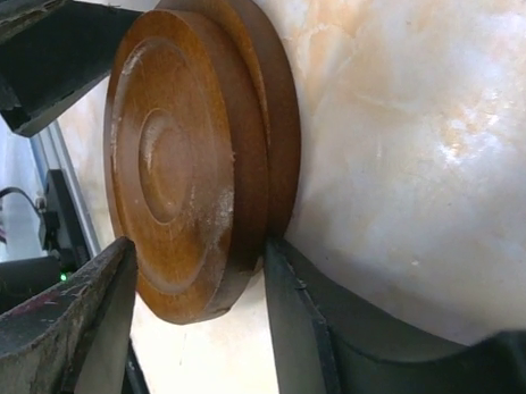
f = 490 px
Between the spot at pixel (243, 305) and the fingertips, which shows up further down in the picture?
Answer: the spot at pixel (243, 305)
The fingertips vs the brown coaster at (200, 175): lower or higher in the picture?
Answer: lower
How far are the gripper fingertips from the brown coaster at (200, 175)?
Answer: 2.1 cm
